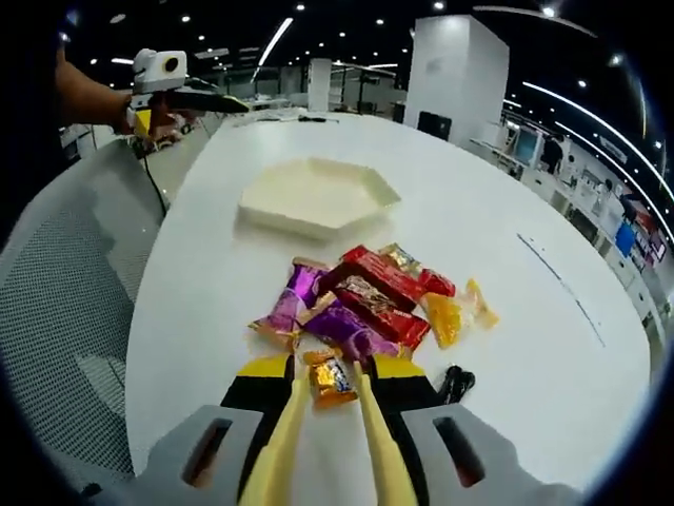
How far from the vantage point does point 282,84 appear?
458.6cm

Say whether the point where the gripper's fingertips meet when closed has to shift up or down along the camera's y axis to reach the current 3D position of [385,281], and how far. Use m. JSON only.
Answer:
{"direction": "up", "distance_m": 0.035}

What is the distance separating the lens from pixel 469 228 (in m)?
0.30

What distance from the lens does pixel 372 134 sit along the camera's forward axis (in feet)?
2.60

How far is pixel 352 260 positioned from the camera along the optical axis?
0.21m

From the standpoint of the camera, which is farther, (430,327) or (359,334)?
(430,327)

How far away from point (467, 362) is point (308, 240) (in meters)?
0.20

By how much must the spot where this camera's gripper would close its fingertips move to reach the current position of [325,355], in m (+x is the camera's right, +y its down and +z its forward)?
(-0.016, 0.011, 0.014)

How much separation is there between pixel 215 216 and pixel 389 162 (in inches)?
16.41

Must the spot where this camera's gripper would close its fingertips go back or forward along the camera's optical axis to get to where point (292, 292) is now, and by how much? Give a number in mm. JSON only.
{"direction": "forward", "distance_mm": 38}

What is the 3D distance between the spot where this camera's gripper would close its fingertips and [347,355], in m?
0.02

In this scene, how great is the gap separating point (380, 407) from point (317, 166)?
376mm

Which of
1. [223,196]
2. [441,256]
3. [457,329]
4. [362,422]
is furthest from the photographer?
[223,196]

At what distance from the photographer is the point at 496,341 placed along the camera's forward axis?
15.7cm

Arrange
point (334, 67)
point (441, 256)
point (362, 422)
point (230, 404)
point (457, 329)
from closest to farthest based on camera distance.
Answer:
point (230, 404)
point (362, 422)
point (457, 329)
point (441, 256)
point (334, 67)

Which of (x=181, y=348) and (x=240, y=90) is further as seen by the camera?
(x=240, y=90)

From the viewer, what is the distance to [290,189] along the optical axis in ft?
1.09

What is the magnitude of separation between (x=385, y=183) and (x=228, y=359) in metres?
0.29

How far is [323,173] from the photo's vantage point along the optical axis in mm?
369

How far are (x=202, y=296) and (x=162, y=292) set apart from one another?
5.1 cm

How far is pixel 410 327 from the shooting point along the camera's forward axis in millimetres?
158

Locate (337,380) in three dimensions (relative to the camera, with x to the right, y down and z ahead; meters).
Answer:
(0.003, 0.079, 0.129)

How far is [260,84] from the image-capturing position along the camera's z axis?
443.9 centimetres

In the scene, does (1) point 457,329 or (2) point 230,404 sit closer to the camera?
(2) point 230,404

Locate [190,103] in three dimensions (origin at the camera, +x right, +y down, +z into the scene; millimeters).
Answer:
(-211, -229, 218)

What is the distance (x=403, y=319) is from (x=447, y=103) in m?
3.04

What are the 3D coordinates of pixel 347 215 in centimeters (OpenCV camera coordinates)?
(1.8, -5.5, 28.0)
